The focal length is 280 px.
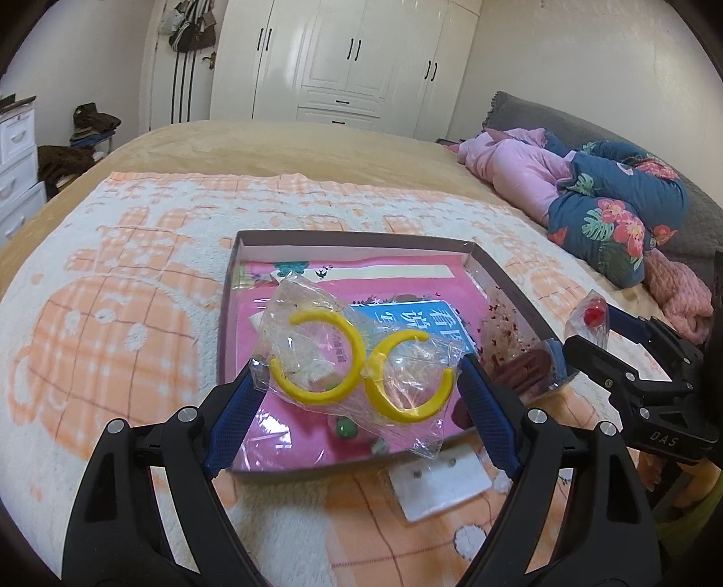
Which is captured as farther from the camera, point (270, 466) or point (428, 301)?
point (428, 301)

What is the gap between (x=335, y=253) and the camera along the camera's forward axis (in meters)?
0.31

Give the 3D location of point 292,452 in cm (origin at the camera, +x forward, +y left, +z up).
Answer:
(14.8, 4.3, -10.3)

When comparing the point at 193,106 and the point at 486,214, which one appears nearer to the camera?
the point at 486,214

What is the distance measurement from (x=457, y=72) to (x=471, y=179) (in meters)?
2.17

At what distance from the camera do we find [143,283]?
0.701 feet

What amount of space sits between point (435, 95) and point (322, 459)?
9.871 feet

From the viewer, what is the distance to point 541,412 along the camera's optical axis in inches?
2.65

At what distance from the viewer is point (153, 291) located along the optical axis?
0.691 ft

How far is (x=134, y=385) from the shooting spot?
0.14m

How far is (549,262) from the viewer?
46.9 cm

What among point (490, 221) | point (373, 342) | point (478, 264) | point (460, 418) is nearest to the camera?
point (373, 342)

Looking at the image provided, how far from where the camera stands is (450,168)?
40.93 inches

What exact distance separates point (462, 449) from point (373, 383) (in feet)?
0.40

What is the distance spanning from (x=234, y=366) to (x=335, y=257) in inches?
6.65

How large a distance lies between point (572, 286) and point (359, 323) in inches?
20.14

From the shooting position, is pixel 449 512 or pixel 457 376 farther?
pixel 449 512

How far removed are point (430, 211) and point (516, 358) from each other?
1.176 ft

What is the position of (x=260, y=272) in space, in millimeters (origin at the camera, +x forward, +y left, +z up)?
(272, 102, 16)

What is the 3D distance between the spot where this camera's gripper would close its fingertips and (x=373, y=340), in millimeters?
33

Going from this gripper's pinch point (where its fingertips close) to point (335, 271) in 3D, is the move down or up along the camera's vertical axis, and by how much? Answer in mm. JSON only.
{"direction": "up", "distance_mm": 52}

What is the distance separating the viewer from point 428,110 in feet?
7.65

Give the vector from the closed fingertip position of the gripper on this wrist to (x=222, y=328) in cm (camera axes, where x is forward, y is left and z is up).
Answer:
(4.1, 9.4, 0.7)

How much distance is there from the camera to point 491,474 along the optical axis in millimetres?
153

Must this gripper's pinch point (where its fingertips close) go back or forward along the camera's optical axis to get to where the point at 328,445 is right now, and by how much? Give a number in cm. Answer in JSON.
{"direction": "forward", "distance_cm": 2.7}

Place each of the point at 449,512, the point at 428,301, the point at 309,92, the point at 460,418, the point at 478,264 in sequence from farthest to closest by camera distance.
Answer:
the point at 309,92 > the point at 478,264 > the point at 428,301 > the point at 460,418 > the point at 449,512

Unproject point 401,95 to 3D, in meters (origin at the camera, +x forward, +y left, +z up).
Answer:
(2.183, -0.381, 1.826)
